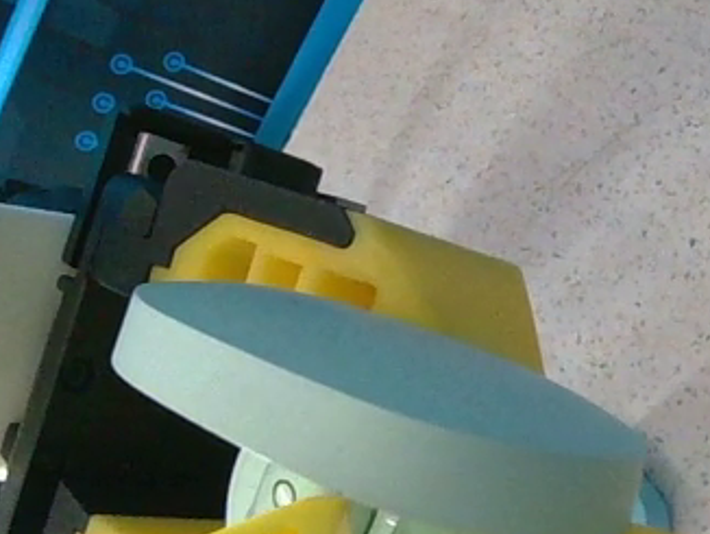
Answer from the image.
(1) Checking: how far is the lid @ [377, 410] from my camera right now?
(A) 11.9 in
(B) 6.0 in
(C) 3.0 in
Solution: (C) 3.0 in
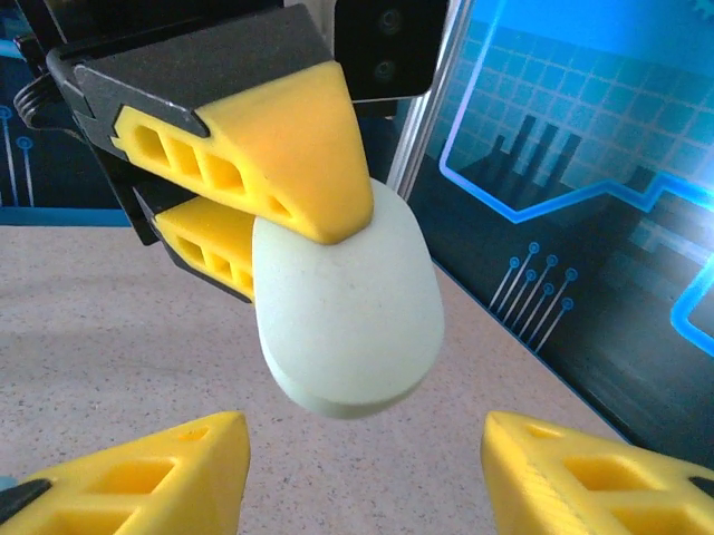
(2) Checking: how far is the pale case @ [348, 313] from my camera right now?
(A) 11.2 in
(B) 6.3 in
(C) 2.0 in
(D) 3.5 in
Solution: (D) 3.5 in
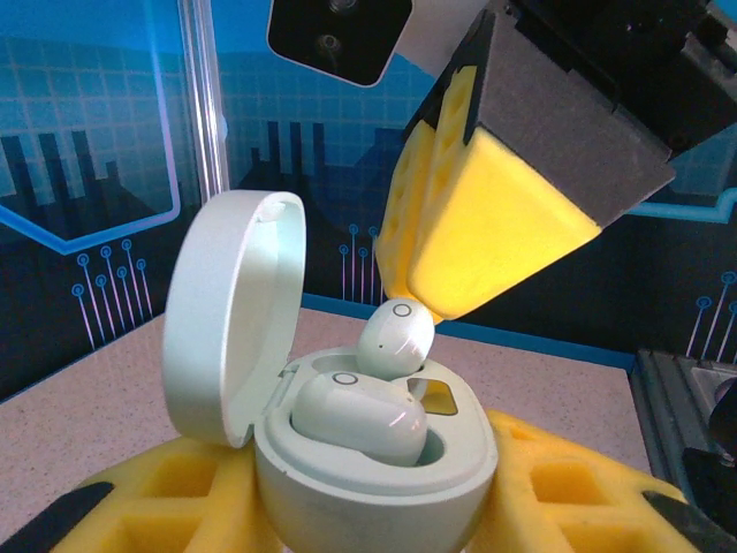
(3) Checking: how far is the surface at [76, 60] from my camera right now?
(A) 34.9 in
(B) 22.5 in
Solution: (B) 22.5 in
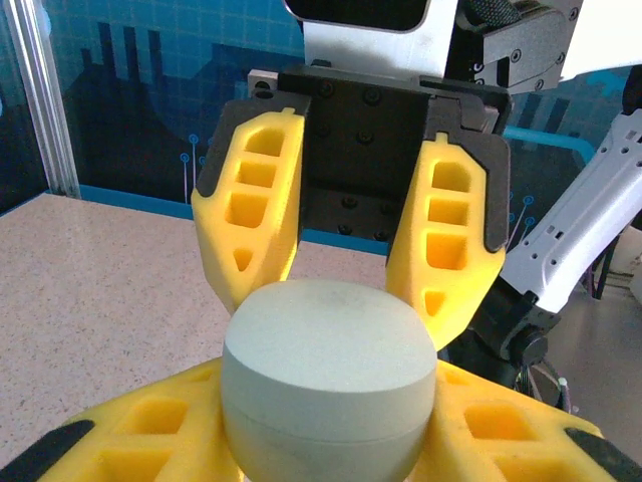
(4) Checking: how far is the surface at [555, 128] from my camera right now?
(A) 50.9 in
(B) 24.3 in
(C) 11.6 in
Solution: (B) 24.3 in
